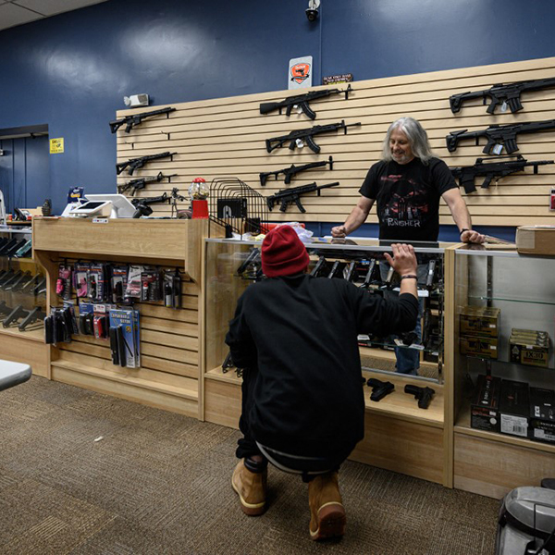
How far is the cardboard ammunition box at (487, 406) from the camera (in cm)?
204.7
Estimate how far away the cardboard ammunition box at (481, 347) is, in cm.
216.8
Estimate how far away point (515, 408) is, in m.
2.01
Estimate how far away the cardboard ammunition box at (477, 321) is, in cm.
216.2
